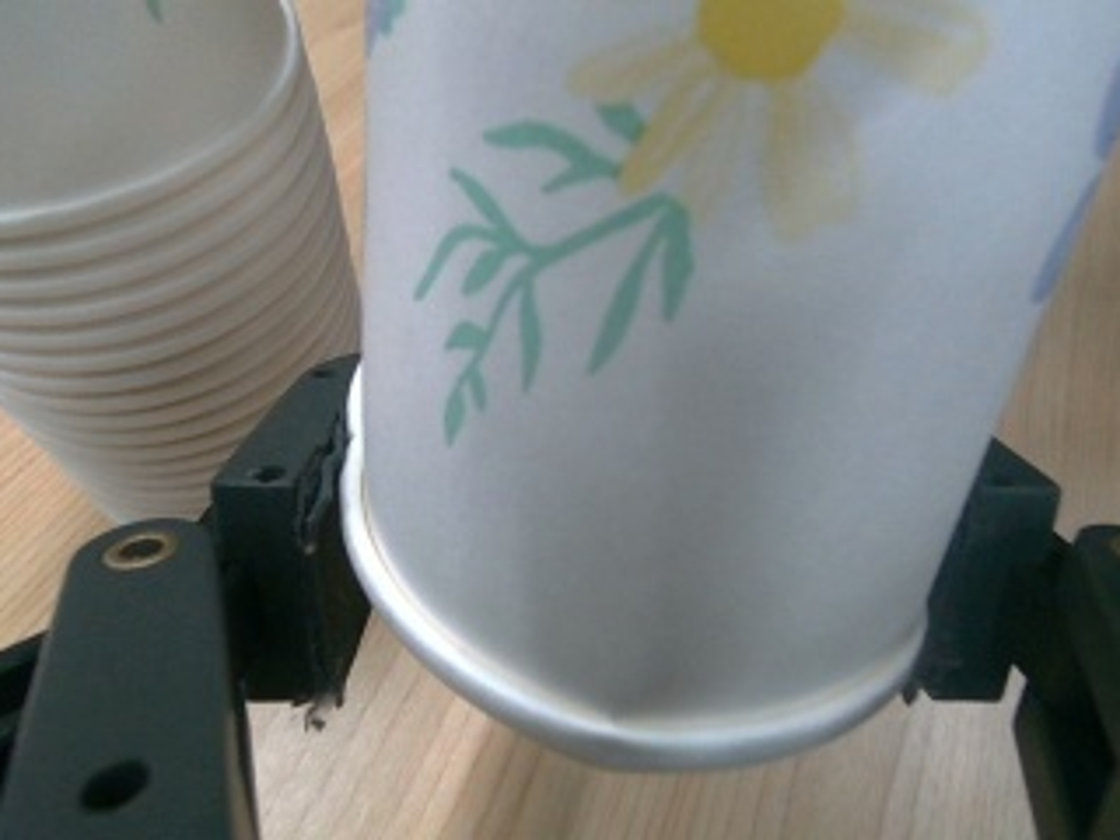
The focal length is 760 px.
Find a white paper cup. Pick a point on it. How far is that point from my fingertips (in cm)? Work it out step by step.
Where the fingertips would meet: pixel (620, 433), depth ≈ 11.2 cm
White paper cup: pixel (719, 229), depth ≈ 4.7 cm
Forward = object depth − fingertip depth = 4.7 − 11.2 = -6.5 cm
Right of the fingertips ≈ 0.0 cm
Down from the fingertips ≈ -1.4 cm
Total distance = √(forward² + right² + down²) = √((-6.5)² + 0.0² + (-1.4)²) = 6.6 cm
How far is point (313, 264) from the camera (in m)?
0.13
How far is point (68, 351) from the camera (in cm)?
11.0
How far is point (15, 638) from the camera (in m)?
0.16
